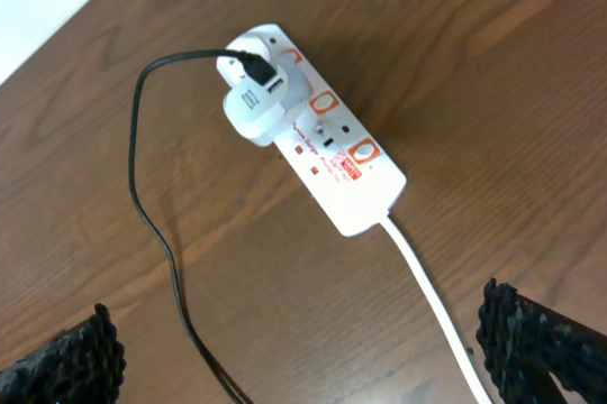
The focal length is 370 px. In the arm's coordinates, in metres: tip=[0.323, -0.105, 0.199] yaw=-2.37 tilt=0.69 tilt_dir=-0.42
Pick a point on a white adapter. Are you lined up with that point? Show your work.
White adapter: at (291, 112)
Where the gripper would land if lowered straight down: (365, 296)
Gap right in the picture: about -0.047 m
Gap up in the picture: about 0.141 m
Picture right, in the arm's axes = (cos(yaw), sin(yaw)) = (cos(-2.37), sin(-2.37)) = (-0.717, -0.697)
Picture up, in the arm's axes = (-sin(yaw), cos(yaw)) = (0.697, -0.717)
Move = gap right * picture right + gap up * picture up = -0.047 * (-0.717, -0.697) + 0.141 * (0.697, -0.717) = (0.132, -0.068) m
Goal = tip + move = (0.323, -0.105) + (0.132, -0.068) = (0.455, -0.173) m
Distance to move = sqrt(0.132^2 + (-0.068)^2) = 0.148 m
Lined up (within 0.02 m)? 0.148 >= 0.02, so no
